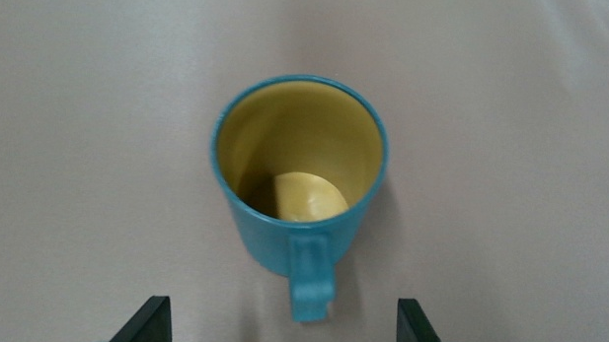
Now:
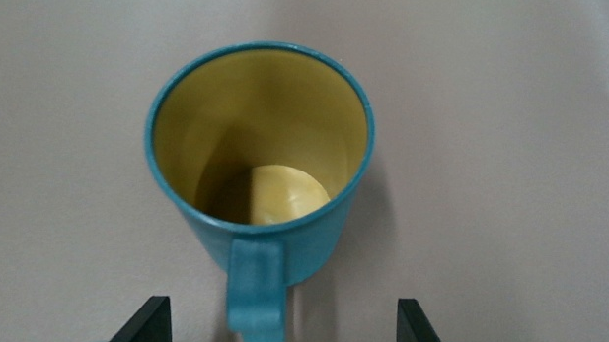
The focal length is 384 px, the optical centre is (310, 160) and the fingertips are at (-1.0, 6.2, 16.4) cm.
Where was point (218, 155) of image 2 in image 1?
[252, 165]
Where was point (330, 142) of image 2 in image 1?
[345, 153]
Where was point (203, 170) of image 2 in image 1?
[241, 177]
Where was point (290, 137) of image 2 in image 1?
[310, 149]
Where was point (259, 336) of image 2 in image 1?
[306, 311]
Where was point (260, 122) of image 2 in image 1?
[285, 137]
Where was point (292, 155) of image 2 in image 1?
[310, 163]
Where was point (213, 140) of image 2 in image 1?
[250, 153]
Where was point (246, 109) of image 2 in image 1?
[276, 128]
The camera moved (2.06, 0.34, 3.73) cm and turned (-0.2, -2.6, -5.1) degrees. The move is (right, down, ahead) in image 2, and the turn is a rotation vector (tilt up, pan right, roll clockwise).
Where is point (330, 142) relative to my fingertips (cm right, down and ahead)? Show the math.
Same point in image 1: (345, 153)
Lens distortion: small
With the camera's turn undone = (345, 153) rotated by (0.2, 2.6, 5.1) degrees = (363, 156)
Shift in x = 363 - 330 = 33 px
Pixels from centre = 363 - 310 = 53 px
Depth = (focal length × move right - pixels from centre × move ahead) / shift = (384 × 2.06 - 53 × 3.73) / 33 = (791.04 - 197.69) / 33 = 593.35 / 33 = 18.0 cm
Right of the camera = (x - centre x) × depth / focal length = (330 - 310) × 18.0 / 384 = 0.9 cm
Down from the camera = (y - centre y) × depth / focal length = (142 - 160) × 18.0 / 384 = -0.8 cm
Offset = (right, down, depth) - fingertips = (0.9, -0.8, 18.0) - (-1.0, 6.2, 16.4) = (1.9, -7.0, 1.6) cm
Would closing now pinch that exact spot? no
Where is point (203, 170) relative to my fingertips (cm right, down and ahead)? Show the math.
Same point in image 1: (241, 177)
Lens distortion: small
With the camera's turn undone = (241, 177) rotated by (0.2, 2.6, 5.1) degrees = (258, 170)
Shift in x = 258 - 203 = 55 px
Pixels from centre = 258 - 310 = -52 px
Depth = (focal length × move right - pixels from centre × move ahead) / shift = (384 × 2.06 - (-52) × 3.73) / 55 = (791.04 - (-193.96)) / 55 = 985 / 55 = 17.9 cm
Right of the camera = (x - centre x) × depth / focal length = (203 - 310) × 17.9 / 384 = -5.0 cm
Down from the camera = (y - centre y) × depth / focal length = (170 - 160) × 17.9 / 384 = 0.5 cm
Offset = (right, down, depth) - fingertips = (-5.0, 0.5, 17.9) - (-1.0, 6.2, 16.4) = (-4.0, -5.7, 1.5) cm
Would closing now pinch that exact spot? no
